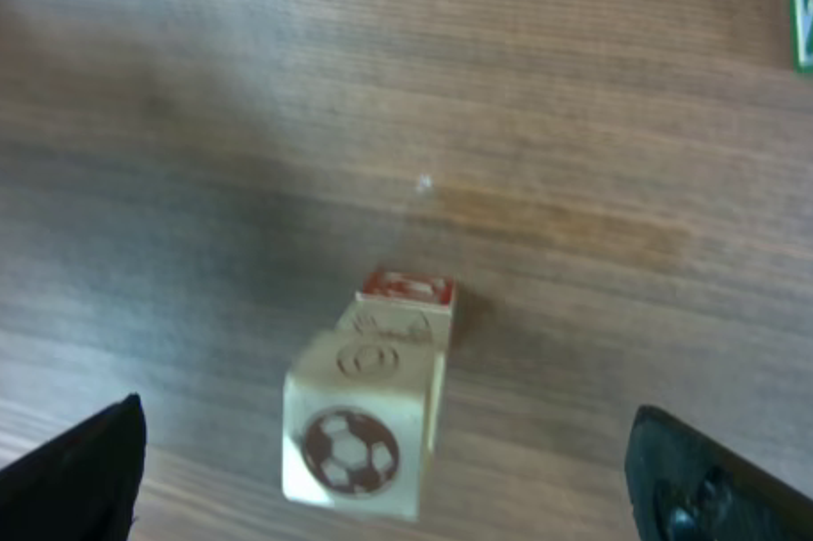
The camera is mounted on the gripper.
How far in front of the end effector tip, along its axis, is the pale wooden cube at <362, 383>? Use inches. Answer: 1.0
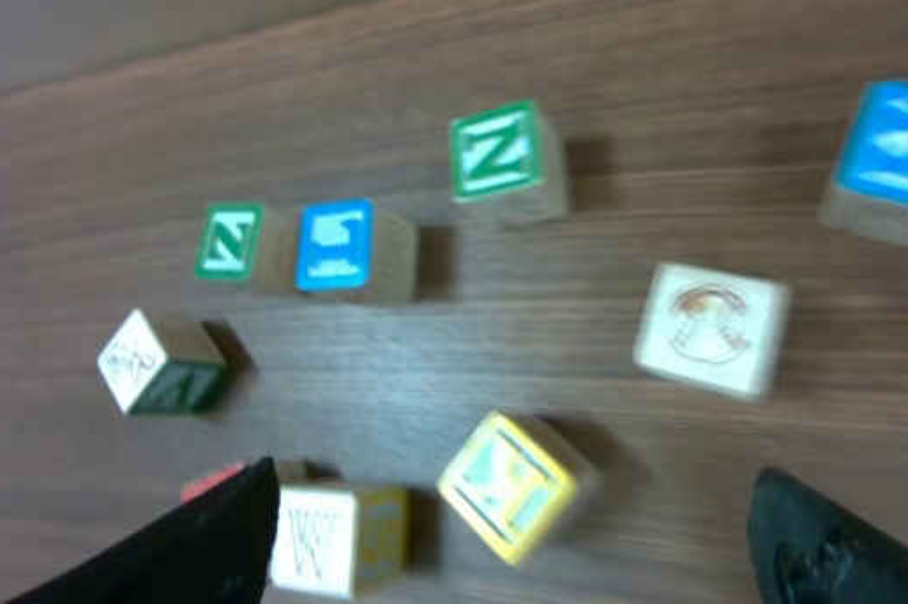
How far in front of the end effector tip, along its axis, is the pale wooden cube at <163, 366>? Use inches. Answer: 4.4
